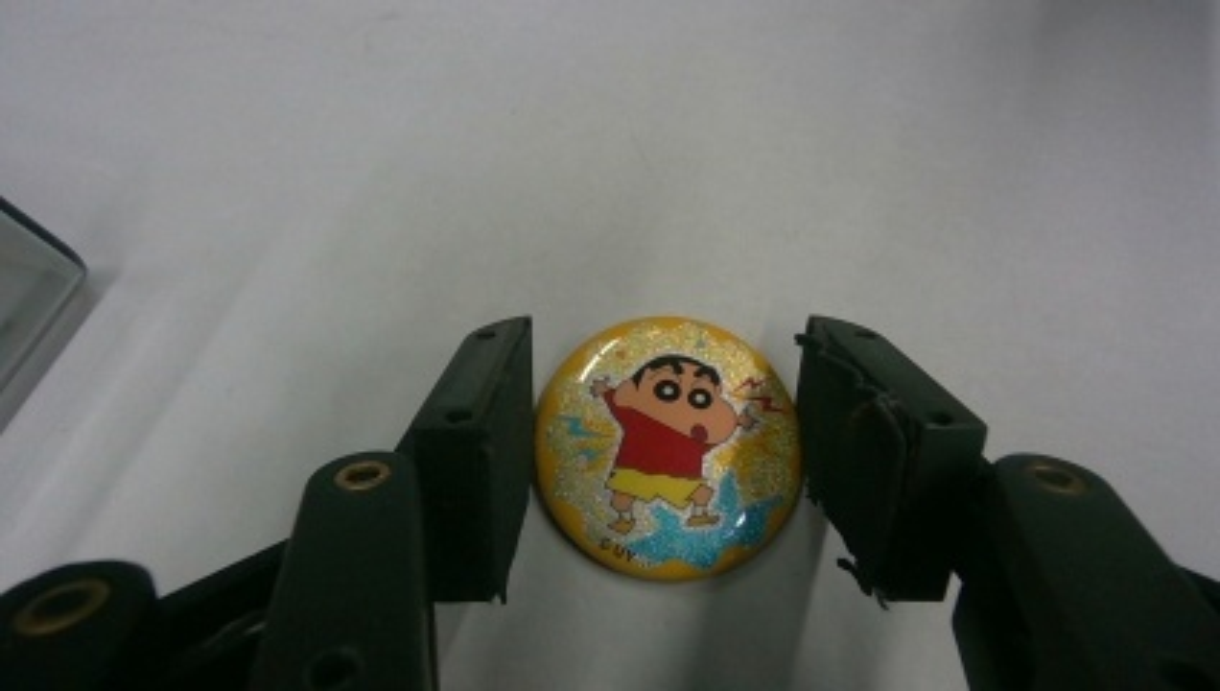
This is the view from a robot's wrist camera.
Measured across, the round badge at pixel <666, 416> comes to 39 millimeters.
